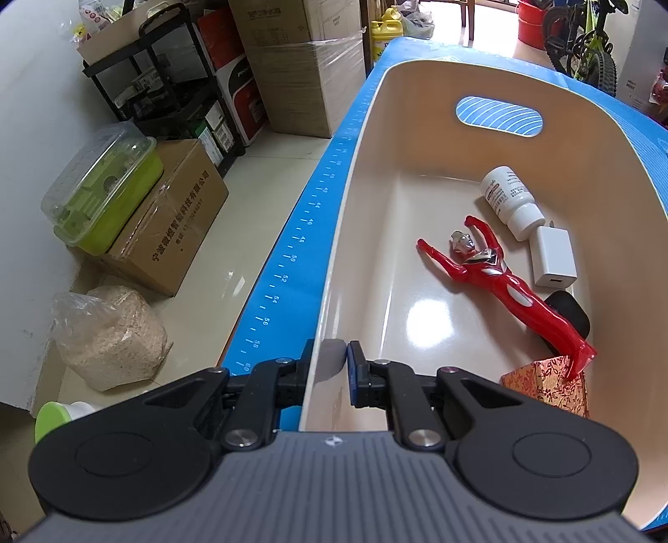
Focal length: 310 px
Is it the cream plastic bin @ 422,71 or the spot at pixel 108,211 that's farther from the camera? spot at pixel 108,211
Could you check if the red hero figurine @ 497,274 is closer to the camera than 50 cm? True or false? true
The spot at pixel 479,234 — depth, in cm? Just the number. 23.7
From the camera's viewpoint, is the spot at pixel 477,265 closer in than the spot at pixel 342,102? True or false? true
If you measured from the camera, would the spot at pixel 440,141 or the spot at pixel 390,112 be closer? spot at pixel 390,112
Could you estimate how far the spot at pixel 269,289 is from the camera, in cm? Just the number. 24.5
